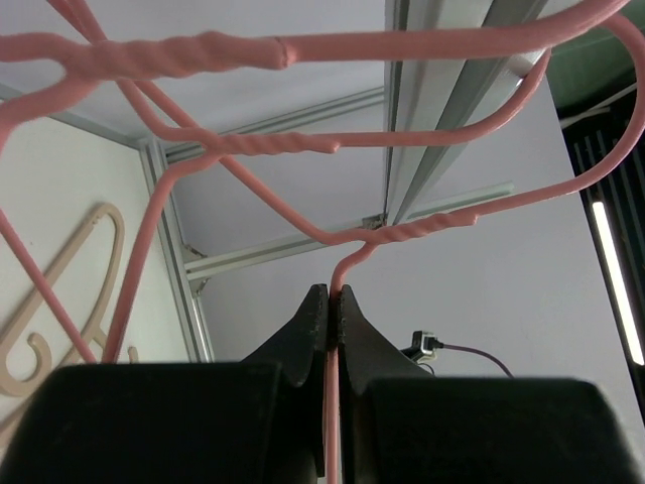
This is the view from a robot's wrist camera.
Query: The spot at pixel 533,115 is how far from the camera? Use cm. Roughly is fine. Tell me briefly.
Result: Depth: 90cm.
Query: Depth check: which is nearer the camera, the spot at pixel 59,76 or the spot at pixel 526,215? Tell me briefly.
Result: That would be the spot at pixel 59,76.
Query: Please estimate how far the spot at pixel 203,190 lies from the spot at pixel 533,115. Use cm. Roughly is fine. Tell me briefly.
Result: About 81cm, straight-line.
Query: depth check: the spot at pixel 65,103 vs the spot at pixel 623,259, which is farther
Tell me briefly.
Result: The spot at pixel 623,259 is further away.
Query: depth of the spot at pixel 203,190
Use cm. Roughly is fine. Tell me briefly.
Result: The camera is 100cm from the spot at pixel 203,190.
Query: How long would a straight line from the spot at pixel 526,215 to the spot at pixel 59,76 be? Use cm. Roughly is fine. Tell me briefly.
Result: That's roughly 93cm.
Query: Roughly how far is the spot at pixel 623,259 from the spot at pixel 65,103 in the actual scene? Use cm. Roughly is fine. Tell me briefly.
Result: I get 323cm.
Query: Say whether the spot at pixel 239,223 is located less than 200cm from the camera that shot this.
Result: yep
